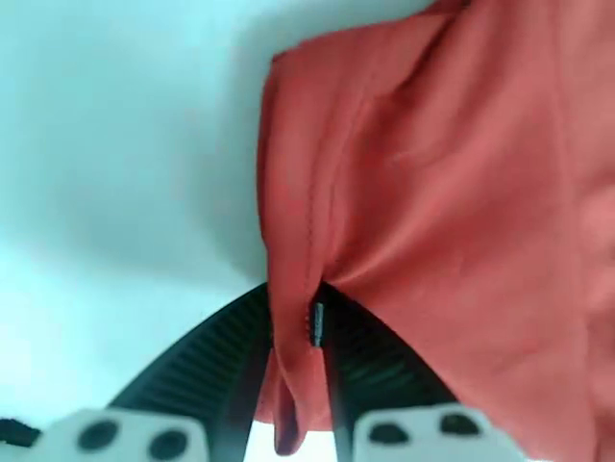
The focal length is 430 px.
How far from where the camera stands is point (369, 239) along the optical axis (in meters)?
0.136

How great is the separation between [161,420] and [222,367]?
0.020 m

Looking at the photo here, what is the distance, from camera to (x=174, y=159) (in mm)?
121

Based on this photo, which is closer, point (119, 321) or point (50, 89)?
point (50, 89)

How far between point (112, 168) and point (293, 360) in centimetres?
7.7

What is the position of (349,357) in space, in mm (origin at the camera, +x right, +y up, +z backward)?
(7, -28, -97)

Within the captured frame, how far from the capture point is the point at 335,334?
0.107 metres

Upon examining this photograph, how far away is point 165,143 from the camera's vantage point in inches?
4.67

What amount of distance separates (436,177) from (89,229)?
105 mm

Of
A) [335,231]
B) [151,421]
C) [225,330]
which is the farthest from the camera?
[335,231]

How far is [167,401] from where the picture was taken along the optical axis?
84 mm

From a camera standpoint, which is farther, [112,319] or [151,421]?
[112,319]

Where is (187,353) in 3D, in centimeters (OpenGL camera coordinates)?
(-2.9, -2.7, -9.7)

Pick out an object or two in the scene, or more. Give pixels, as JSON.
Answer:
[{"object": "red shirt", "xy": [431, 193]}]

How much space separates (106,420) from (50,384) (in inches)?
3.93

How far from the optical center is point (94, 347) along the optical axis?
0.147 metres

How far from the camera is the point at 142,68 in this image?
11.0 cm

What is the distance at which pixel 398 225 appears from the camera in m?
0.134
